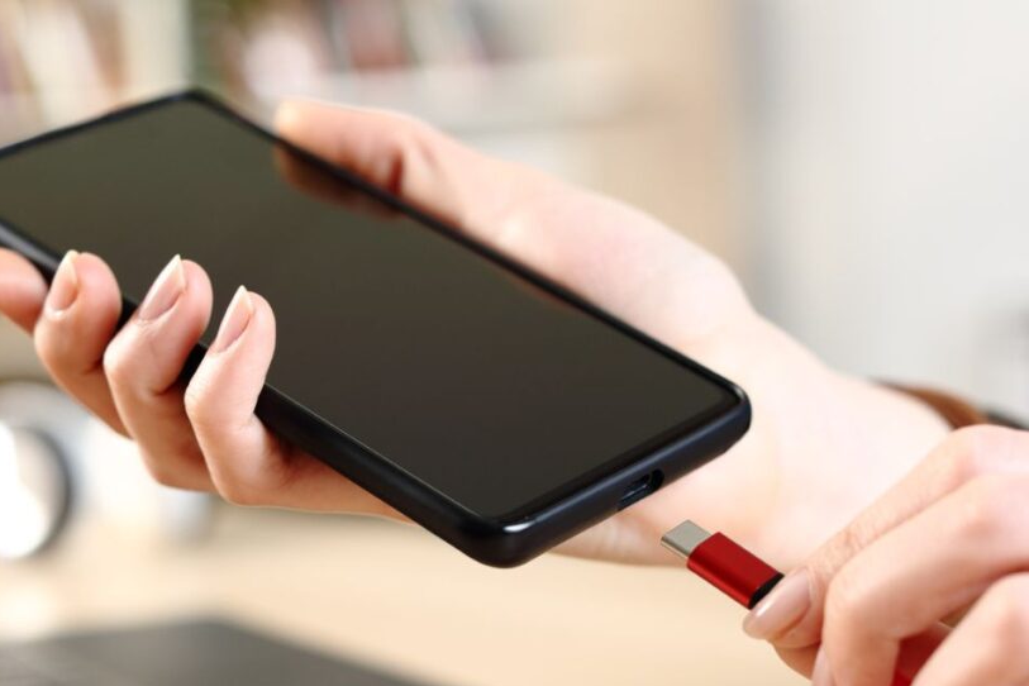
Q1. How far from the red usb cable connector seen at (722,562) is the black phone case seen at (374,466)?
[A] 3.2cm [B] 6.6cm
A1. B

